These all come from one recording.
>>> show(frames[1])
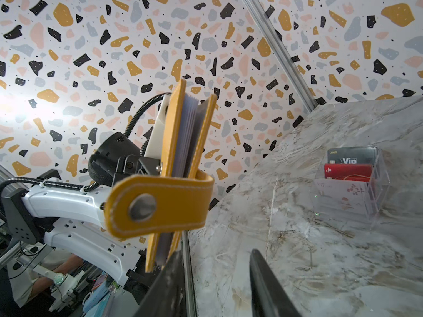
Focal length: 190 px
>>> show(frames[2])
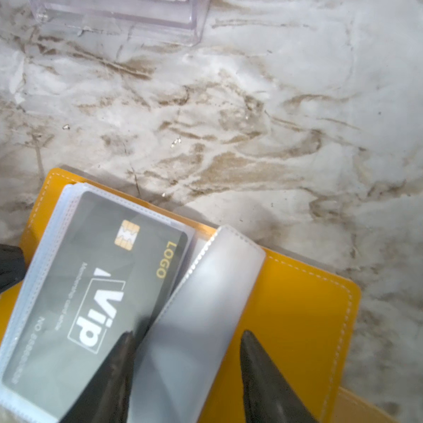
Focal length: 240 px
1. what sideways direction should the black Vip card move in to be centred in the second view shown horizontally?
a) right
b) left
a)
